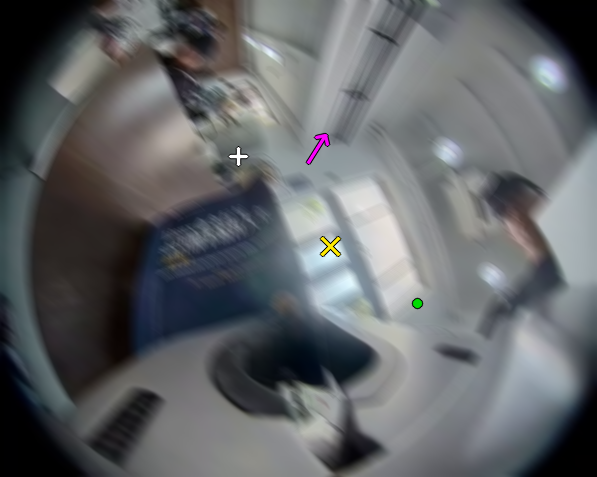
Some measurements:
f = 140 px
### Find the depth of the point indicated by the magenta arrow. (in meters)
2.61 meters

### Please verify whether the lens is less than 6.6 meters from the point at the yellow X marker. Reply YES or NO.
YES

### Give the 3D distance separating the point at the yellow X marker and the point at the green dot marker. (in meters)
2.87 meters

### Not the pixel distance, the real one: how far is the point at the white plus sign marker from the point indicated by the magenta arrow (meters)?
2.01 meters

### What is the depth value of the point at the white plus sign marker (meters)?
2.83 meters

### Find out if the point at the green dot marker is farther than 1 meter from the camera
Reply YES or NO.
YES

